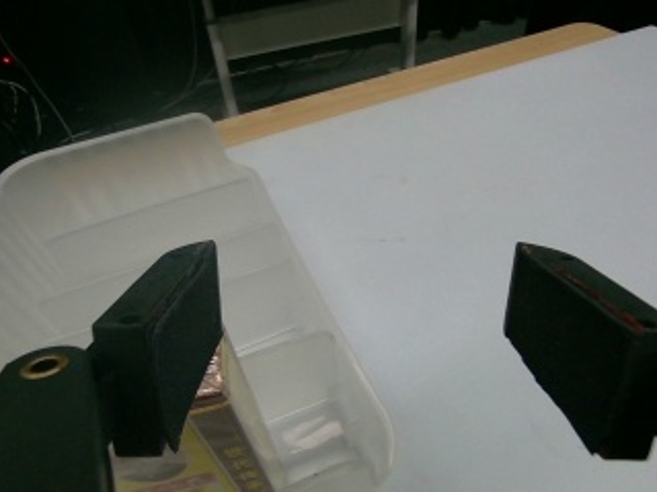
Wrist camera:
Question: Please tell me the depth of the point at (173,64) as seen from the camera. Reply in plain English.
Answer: Close to 160.2 cm.

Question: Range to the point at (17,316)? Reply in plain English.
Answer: Approximately 20.3 cm.

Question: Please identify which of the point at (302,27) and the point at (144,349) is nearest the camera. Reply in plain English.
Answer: The point at (144,349) is nearer.

